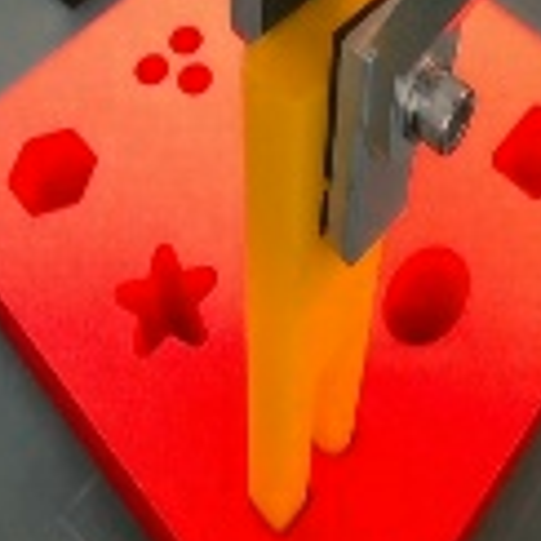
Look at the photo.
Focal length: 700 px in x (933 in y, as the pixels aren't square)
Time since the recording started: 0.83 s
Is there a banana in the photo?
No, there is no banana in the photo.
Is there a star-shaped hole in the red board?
Yes, the red board has a star-shaped hole.
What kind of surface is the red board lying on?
A plain grey surface.
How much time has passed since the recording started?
0.83 s
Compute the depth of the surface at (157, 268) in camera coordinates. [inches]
10 in
